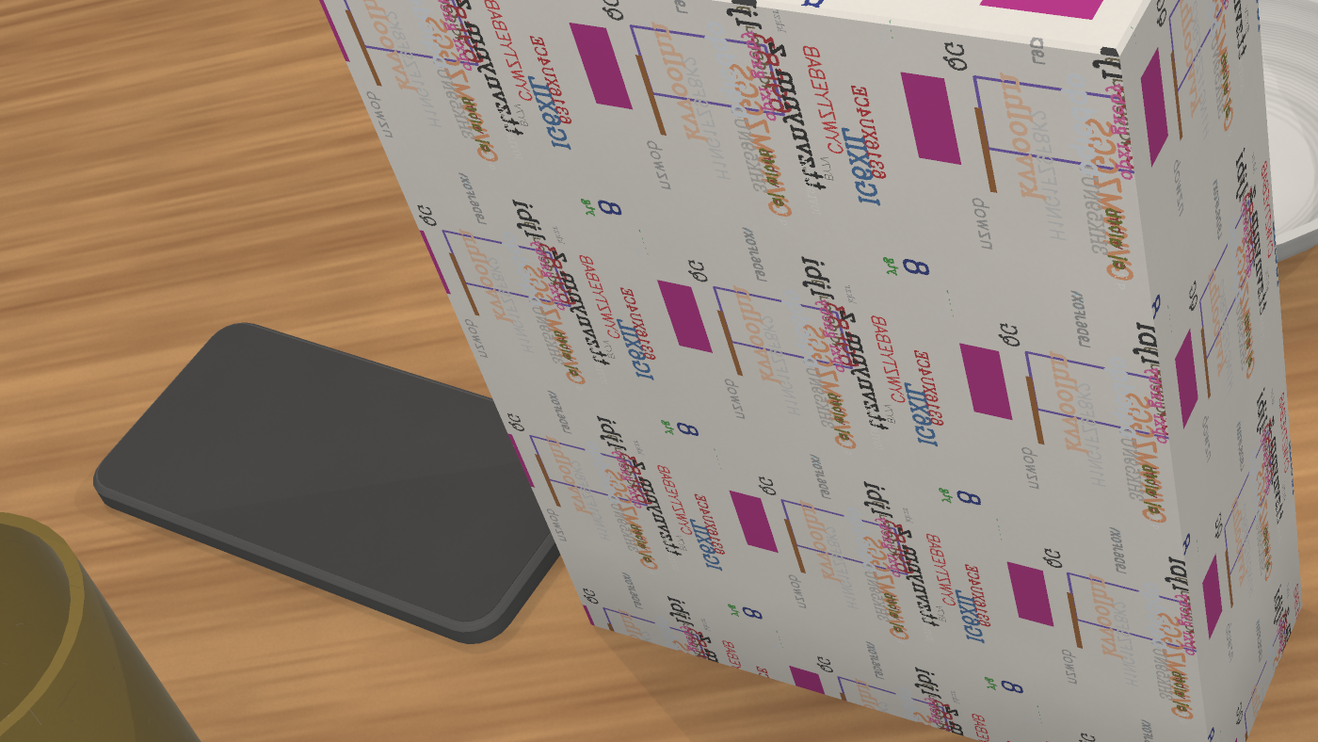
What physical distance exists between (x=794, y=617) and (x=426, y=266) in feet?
0.67

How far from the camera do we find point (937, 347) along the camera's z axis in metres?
0.41

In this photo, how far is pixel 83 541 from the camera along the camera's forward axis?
2.052 ft

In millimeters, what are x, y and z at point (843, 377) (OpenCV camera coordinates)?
(35, 1, 435)

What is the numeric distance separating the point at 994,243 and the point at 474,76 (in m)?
0.10

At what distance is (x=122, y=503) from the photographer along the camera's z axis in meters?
0.62

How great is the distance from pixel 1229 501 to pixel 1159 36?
12.2 centimetres

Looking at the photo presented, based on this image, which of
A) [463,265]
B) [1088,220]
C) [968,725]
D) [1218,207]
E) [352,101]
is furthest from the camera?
[352,101]

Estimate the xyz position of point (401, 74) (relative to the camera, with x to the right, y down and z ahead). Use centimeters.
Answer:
(-4.8, -5.5, 43.1)

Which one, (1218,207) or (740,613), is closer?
(1218,207)

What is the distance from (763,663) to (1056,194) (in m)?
0.19

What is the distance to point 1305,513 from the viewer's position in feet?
1.75

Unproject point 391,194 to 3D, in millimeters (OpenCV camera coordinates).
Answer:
(-81, -53, 696)

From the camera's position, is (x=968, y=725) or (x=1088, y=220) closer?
(x=1088, y=220)

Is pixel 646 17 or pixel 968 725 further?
pixel 968 725

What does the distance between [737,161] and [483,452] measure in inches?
8.45

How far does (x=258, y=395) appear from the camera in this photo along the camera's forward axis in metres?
0.64

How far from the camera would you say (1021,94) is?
35.6 cm

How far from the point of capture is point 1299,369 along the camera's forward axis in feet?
1.85

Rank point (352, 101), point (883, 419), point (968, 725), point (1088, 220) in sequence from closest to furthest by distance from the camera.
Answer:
point (1088, 220), point (883, 419), point (968, 725), point (352, 101)

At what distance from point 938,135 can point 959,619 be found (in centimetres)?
14.0

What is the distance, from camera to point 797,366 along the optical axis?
439 millimetres

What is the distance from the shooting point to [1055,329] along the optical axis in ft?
1.29
